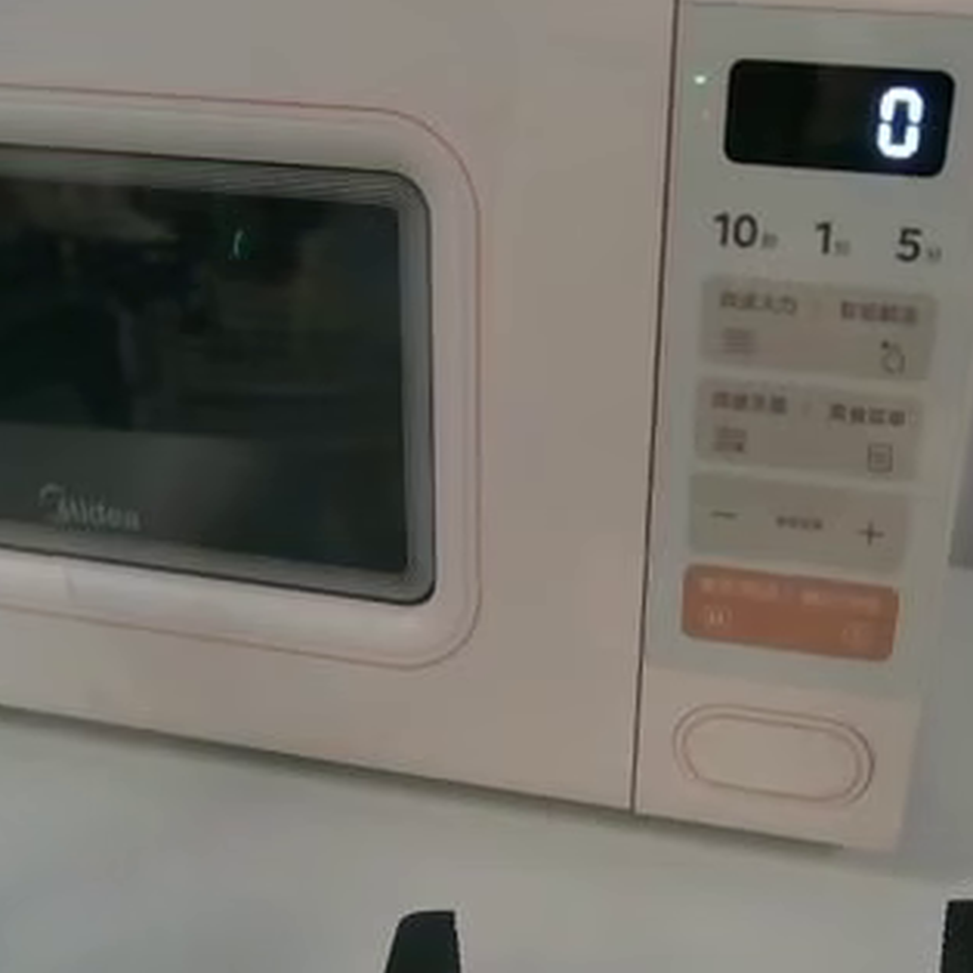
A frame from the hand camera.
Guess the length of the wide pill-shaped button at (776, 752). Use a full sentence.
The overall length of the wide pill-shaped button at (776, 752) works out to 2.3in.
At what distance from the camera does the wide pill-shaped button at (776, 752) appear? Use a full sentence.
The camera is separated from the wide pill-shaped button at (776, 752) by 13.9in.
Work out how far the wide pill-shaped button at (776, 752) is from the cream microwave door at (78, 362). Use a full sentence.
The wide pill-shaped button at (776, 752) and the cream microwave door at (78, 362) sit about 9.3in from each other.
